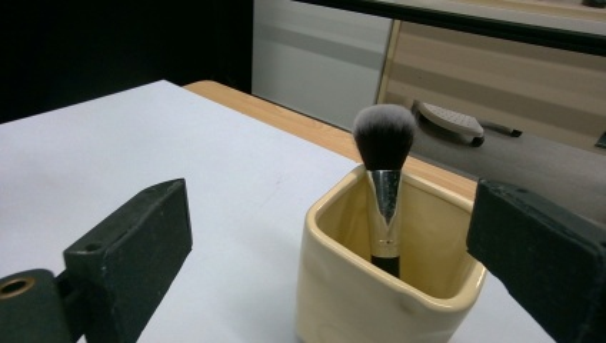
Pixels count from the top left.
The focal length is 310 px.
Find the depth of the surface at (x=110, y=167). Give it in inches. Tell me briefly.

The surface at (x=110, y=167) is at a depth of 13.9 inches.

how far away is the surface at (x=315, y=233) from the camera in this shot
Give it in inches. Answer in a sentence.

The camera's distance to the surface at (x=315, y=233) comes out to 5.7 inches.

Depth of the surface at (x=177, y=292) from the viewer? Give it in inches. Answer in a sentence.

The surface at (x=177, y=292) lies at roughly 9.2 inches from the camera.

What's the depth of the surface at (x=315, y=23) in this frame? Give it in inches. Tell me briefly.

The surface at (x=315, y=23) sits 56.0 inches from the camera.

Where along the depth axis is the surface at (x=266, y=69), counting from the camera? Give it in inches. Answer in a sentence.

Seen from the camera, the surface at (x=266, y=69) lies at a depth of 68.4 inches.

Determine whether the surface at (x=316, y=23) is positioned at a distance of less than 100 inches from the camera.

Yes

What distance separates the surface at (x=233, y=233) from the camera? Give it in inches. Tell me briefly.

The surface at (x=233, y=233) sits 11.2 inches from the camera.

